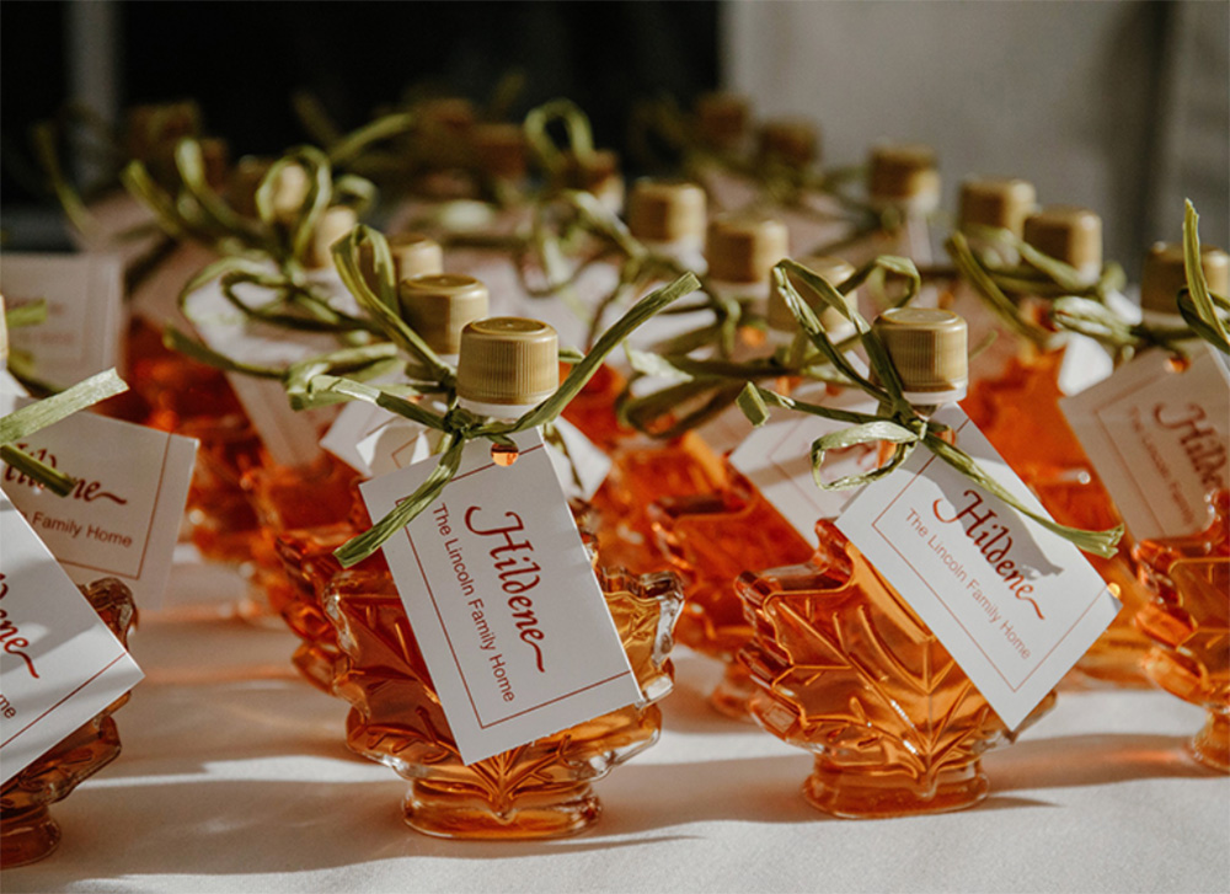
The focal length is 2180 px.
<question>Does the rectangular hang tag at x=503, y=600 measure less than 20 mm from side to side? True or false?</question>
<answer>false</answer>
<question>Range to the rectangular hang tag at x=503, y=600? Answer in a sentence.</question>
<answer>I'd estimate 401 mm.</answer>
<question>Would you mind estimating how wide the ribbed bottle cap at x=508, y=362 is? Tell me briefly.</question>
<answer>18 mm</answer>
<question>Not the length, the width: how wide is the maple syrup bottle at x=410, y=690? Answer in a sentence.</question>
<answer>That'd be about 62 mm.</answer>
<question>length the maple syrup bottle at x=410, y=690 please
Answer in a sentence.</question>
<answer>It's 99 mm long.</answer>
